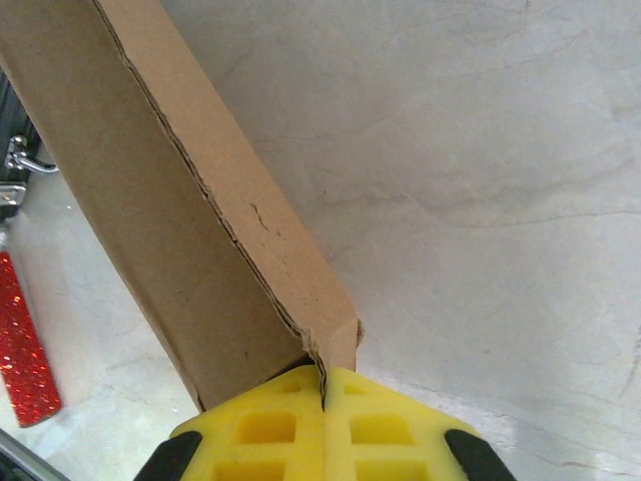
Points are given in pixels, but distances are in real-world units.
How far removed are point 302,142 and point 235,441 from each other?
0.659ft

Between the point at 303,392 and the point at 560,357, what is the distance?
0.171m

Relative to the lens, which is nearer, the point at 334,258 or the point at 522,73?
the point at 522,73

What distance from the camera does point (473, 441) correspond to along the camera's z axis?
61mm

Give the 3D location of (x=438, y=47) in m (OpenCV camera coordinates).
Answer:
(0.062, -0.098, 0.197)

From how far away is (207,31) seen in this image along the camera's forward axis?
0.865 ft

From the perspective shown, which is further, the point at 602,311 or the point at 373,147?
the point at 373,147

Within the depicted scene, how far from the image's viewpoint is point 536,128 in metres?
0.183

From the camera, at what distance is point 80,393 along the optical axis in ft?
1.353

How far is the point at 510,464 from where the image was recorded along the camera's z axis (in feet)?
0.697

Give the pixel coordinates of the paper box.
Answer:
(191,210)

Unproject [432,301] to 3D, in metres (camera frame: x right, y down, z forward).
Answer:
(0.065, 0.033, 0.219)

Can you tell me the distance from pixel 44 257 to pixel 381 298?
1.195ft

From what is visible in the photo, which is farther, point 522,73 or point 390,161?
point 390,161

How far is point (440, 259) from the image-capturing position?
0.213 m

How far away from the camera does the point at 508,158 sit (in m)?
0.190

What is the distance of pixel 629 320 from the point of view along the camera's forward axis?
0.177 meters

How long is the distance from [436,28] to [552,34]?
2.07 inches
